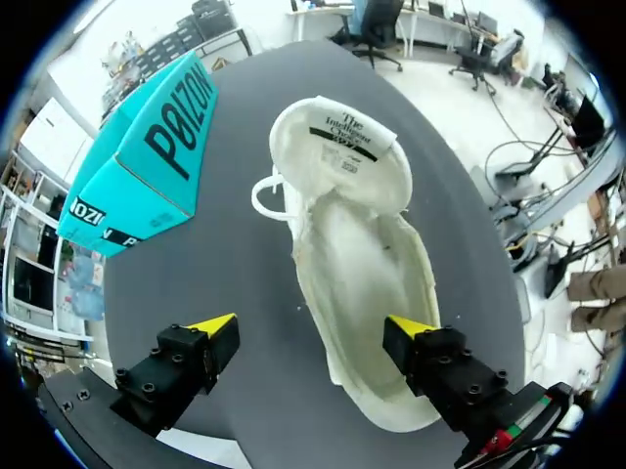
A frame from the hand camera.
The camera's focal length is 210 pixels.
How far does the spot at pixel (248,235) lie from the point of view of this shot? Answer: Somewhere near 9.4 inches.
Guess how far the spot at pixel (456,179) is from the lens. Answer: Roughly 8.9 inches.
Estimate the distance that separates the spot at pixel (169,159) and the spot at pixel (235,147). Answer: Approximately 4.6 inches.
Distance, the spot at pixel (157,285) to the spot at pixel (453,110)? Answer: Close to 86.9 inches.
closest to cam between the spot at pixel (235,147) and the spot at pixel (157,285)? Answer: the spot at pixel (157,285)
